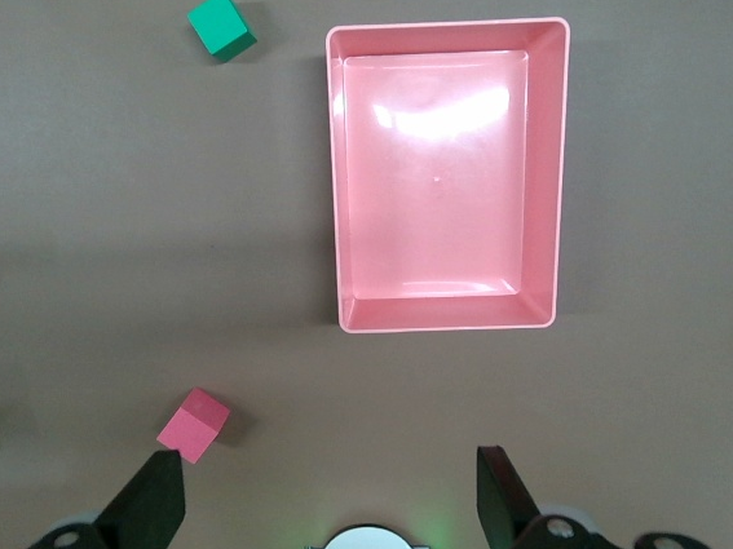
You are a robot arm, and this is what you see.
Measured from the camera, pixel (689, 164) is 61 cm away.
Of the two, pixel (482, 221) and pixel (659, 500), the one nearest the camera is pixel (482, 221).
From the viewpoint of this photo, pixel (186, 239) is 64 cm away.
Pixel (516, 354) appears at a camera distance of 67 cm.
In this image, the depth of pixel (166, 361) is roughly 69 cm.
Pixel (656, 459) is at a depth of 71 cm.
